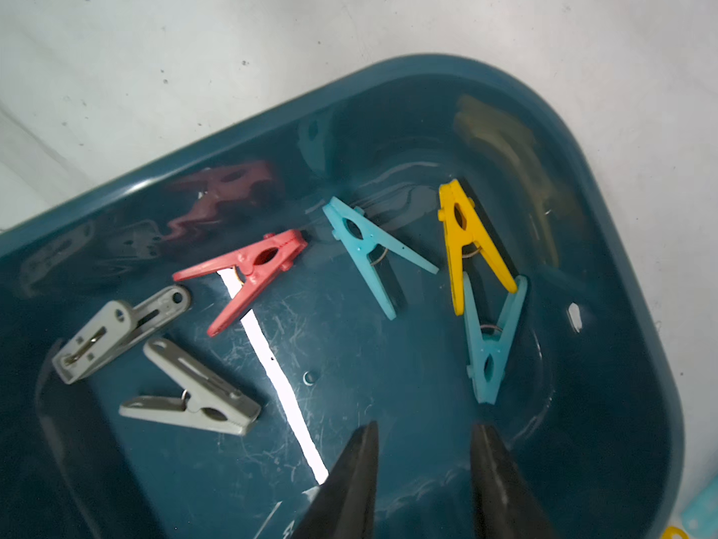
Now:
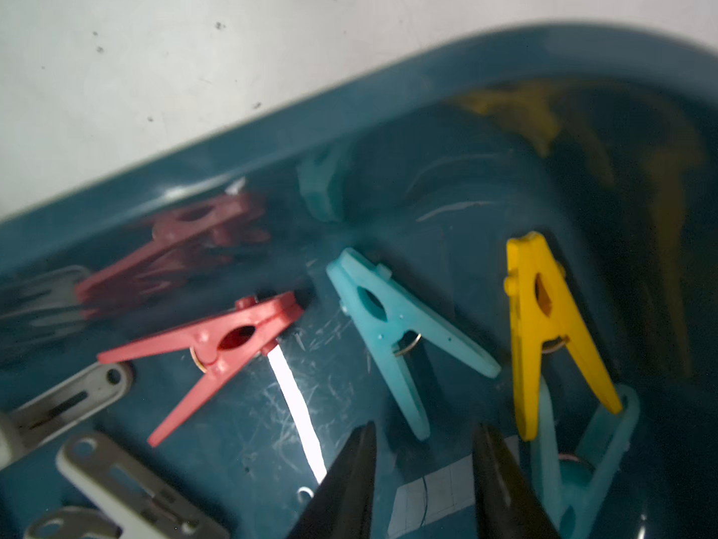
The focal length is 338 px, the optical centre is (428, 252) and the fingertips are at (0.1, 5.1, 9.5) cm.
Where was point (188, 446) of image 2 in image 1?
[230, 345]
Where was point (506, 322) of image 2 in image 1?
[442, 240]
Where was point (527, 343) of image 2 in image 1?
[453, 248]
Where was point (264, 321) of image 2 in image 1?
[283, 244]
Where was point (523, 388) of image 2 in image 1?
[453, 278]
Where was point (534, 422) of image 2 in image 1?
[461, 300]
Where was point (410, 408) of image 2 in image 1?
[382, 298]
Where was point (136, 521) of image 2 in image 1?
[200, 389]
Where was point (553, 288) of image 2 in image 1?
[466, 212]
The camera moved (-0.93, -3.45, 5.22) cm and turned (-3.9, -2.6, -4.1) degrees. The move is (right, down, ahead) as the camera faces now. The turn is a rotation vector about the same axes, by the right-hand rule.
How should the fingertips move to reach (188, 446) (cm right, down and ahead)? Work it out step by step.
Match in image 1: (230, 345)
Lens distortion: small
With the camera's turn undone = (230, 345) rotated by (3.9, 2.6, 4.1) degrees = (248, 305)
Parallax in y = 305 − 446 = -141 px
Pixels from centre = 305 − 252 = 53 px
Depth = (focal length × move down − pixels from centre × move ahead) / parallax = (338 × (-3.45) − 53 × 5.22) / (-141) = (-1166.1 − 276.66) / (-141) = -1442.76 / (-141) = 10.2 cm
Right of the camera ≈ -7.2 cm
Down from the camera ≈ 5.5 cm
Offset = (right, down, depth) − fingertips = (-7.2, 5.5, 10.2) − (0.1, 5.1, 9.5) = (-7.3, 0.4, 0.7) cm
Between the fingers? no
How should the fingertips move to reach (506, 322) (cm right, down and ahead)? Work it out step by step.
Match in image 1: (442, 240)
Lens distortion: small
With the camera's turn undone = (442, 240) rotated by (3.9, 2.6, 4.1) degrees = (459, 218)
Parallax in y = 218 − 322 = -104 px
Pixels from centre = 218 − 252 = -34 px
Depth = (focal length × move down − pixels from centre × move ahead) / parallax = (338 × (-3.45) − (-34) × 5.22) / (-104) = (-1166.1 − (-177.48)) / (-104) = -988.62 / (-104) = 9.5 cm
Right of the camera = (x − centre x) × depth / focal length = (506 − 428) × 9.5 / 338 = 2.2 cm
Down from the camera = (y − centre y) × depth / focal length = (322 − 252) × 9.5 / 338 = 2.0 cm
Offset = (right, down, depth) − fingertips = (2.2, 2.0, 9.5) − (0.1, 5.1, 9.5) = (2.1, -3.1, 0.0) cm
Between the fingers? no
